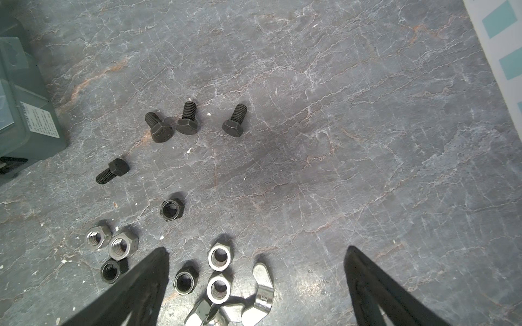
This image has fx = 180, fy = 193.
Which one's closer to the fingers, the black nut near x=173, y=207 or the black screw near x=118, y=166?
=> the black nut
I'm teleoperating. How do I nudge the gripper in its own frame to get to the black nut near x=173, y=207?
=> left by 9.0 cm; down by 5.2 cm; forward by 9.6 cm
